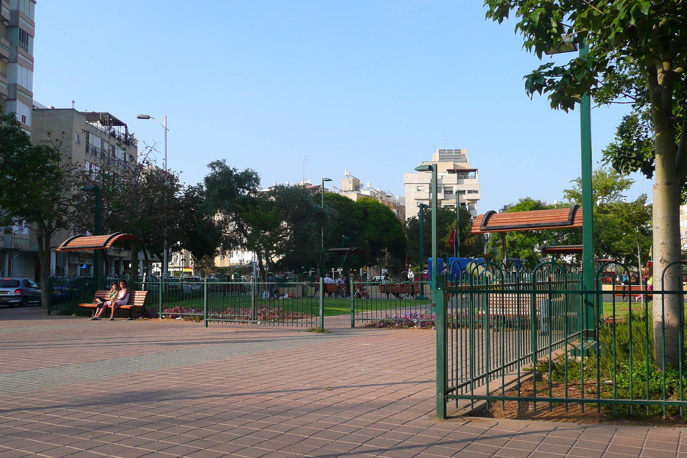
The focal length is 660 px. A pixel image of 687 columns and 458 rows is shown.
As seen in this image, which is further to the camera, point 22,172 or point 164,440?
point 22,172

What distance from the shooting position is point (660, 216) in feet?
22.1

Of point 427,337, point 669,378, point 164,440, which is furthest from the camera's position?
point 427,337

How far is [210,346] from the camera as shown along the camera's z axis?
1232 cm

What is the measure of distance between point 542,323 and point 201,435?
414 cm

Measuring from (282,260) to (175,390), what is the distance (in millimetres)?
43940

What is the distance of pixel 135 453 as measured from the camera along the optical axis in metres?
4.91

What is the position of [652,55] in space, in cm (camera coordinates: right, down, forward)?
(299, -168, 631)

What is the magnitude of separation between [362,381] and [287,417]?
2183mm

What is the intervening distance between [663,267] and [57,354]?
373 inches

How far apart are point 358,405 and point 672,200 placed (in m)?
3.86

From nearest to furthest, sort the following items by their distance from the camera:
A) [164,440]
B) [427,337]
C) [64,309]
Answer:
[164,440]
[427,337]
[64,309]

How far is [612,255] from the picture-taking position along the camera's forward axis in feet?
163

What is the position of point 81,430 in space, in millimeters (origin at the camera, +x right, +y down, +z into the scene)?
(-2235, 1721, 5637)

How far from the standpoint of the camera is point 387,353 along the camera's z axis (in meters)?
11.2

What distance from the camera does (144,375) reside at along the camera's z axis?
8.77 metres

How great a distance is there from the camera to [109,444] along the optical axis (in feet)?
17.0

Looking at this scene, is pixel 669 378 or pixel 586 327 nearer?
pixel 669 378

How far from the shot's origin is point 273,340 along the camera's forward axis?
43.4 feet

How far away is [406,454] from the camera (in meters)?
4.87

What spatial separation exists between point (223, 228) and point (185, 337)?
2983cm

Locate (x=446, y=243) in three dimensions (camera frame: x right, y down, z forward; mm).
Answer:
(10464, 1446, 66450)

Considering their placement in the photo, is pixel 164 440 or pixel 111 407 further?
pixel 111 407
